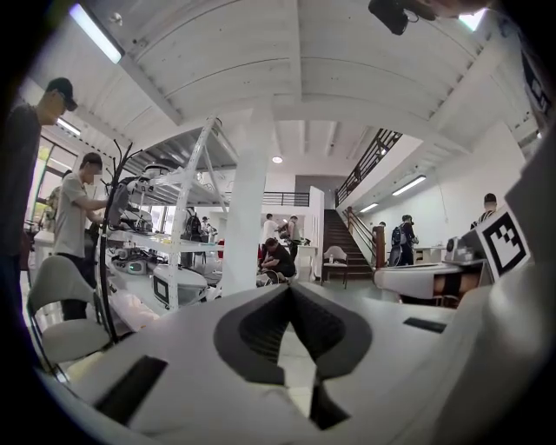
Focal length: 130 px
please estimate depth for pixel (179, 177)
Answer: Maybe 59.7 centimetres.
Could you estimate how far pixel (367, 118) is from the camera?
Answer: 112.8 centimetres or so.
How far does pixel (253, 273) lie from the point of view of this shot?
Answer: Looks like 101.9 centimetres.
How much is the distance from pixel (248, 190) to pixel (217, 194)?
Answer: 24.4 centimetres or so.
